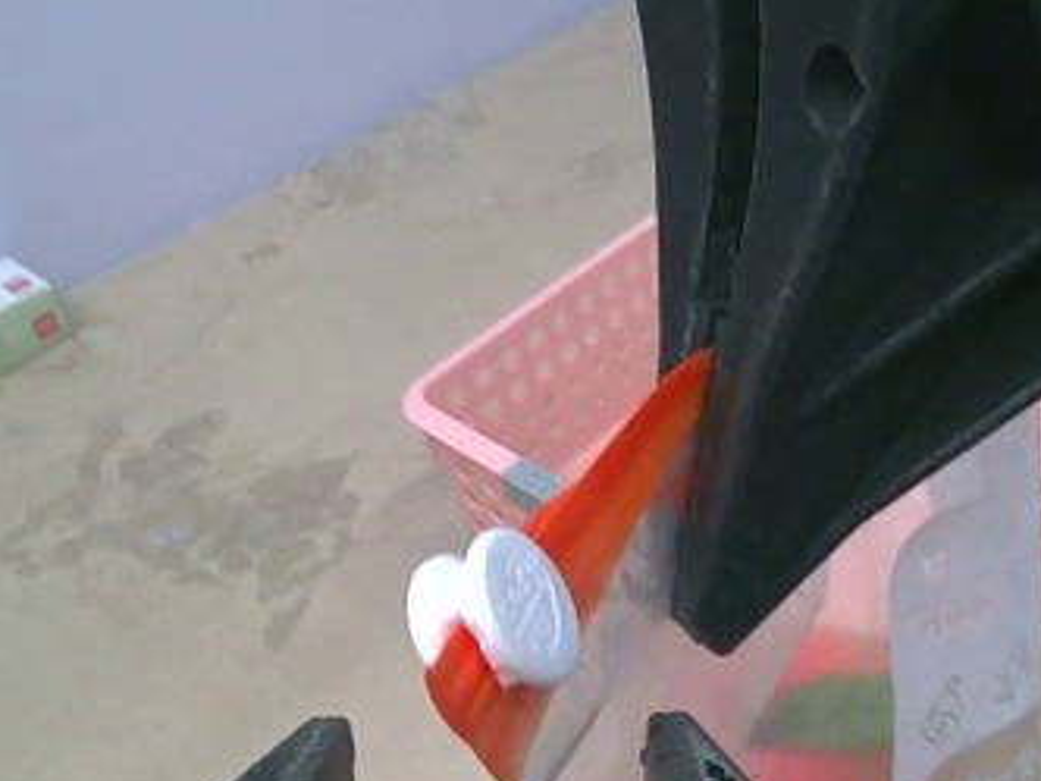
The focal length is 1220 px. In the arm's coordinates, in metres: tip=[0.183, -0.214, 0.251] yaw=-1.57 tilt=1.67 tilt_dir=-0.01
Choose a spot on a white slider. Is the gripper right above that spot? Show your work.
White slider: pixel (509, 594)
Where the gripper would land: (497, 739)
Offset right in the picture ≈ 0.006 m
Offset up in the picture ≈ -0.001 m
Picture right, in the arm's axes = (cos(yaw), sin(yaw)) = (cos(-1.57), sin(-1.57)) = (0.001, -1.000)
Picture up, in the arm's axes = (-sin(yaw), cos(yaw)) = (1.000, 0.001)
Move = offset right × picture right + offset up × picture up = 0.006 × (0.001, -1.000) + (-0.001) × (1.000, 0.001) = (-0.001, -0.006) m
Target = tip + move = (0.183, -0.214) + (-0.001, -0.006) = (0.182, -0.220) m
Distance to move = √((-0.001)² + (-0.006)²) = 0.006 m
Lined up (within 0.02 m)? 0.006 < 0.02, so yes
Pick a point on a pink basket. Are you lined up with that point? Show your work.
Pink basket: pixel (518, 412)
Where the gripper would land: (497, 739)
Offset right in the picture ≈ -0.033 m
Offset up in the picture ≈ 0.310 m
Picture right, in the arm's axes = (cos(yaw), sin(yaw)) = (cos(-1.57), sin(-1.57)) = (0.001, -1.000)
Picture up, in the arm's axes = (-sin(yaw), cos(yaw)) = (1.000, 0.001)
Move = offset right × picture right + offset up × picture up = -0.033 × (0.001, -1.000) + 0.310 × (1.000, 0.001) = (0.310, 0.033) m
Target = tip + move = (0.183, -0.214) + (0.310, 0.033) = (0.493, -0.181) m
Distance to move = √(0.310² + 0.033²) = 0.312 m
Lined up (within 0.02 m)? 0.312 ≥ 0.02, so no
